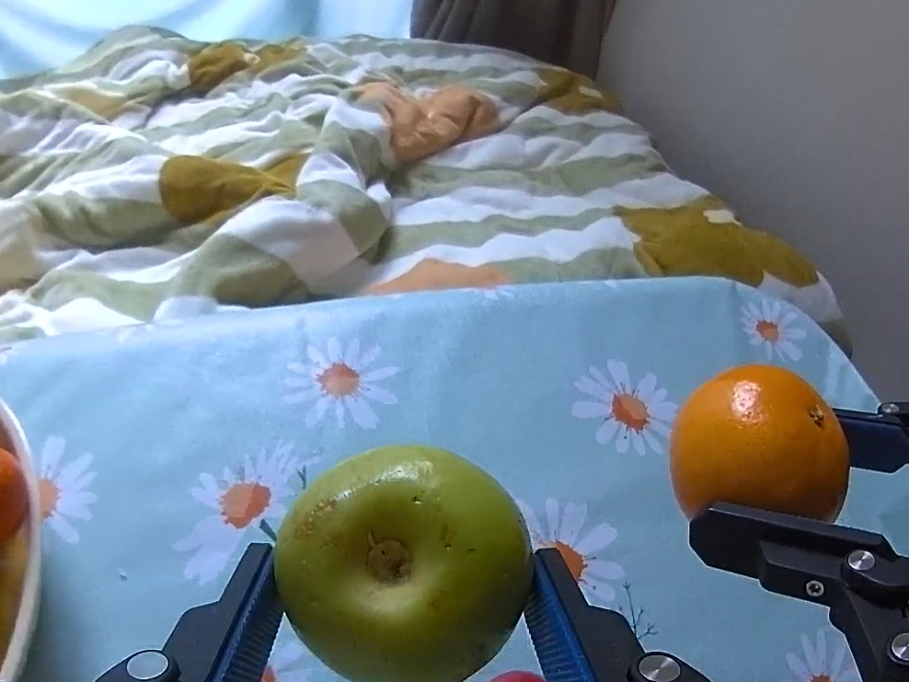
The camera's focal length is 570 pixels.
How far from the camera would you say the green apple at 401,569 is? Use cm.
9.7 cm
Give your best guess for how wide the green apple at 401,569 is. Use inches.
1.9 in
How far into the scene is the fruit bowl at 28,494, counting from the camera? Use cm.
17.4 cm
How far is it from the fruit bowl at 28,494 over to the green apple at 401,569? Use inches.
6.2 in
